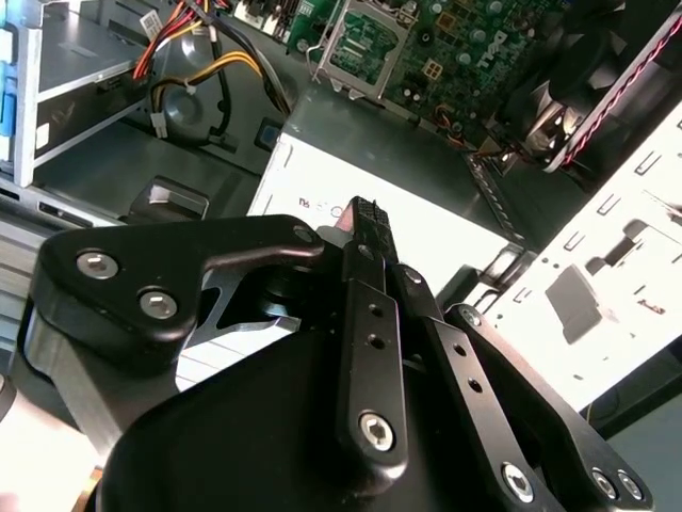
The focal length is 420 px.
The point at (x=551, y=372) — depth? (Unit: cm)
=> Its depth is about 50.1 centimeters.
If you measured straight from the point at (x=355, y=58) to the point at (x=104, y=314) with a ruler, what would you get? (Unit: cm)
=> 28.6 centimeters
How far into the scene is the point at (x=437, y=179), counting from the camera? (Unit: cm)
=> Its depth is about 24.6 centimeters.
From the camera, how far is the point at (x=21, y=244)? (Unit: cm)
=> It's roughly 24.0 centimeters from the lens.
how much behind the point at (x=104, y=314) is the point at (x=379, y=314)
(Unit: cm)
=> Depth difference is 2.7 centimeters.
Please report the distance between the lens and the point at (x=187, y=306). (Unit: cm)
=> Estimated at 7.5 centimeters.
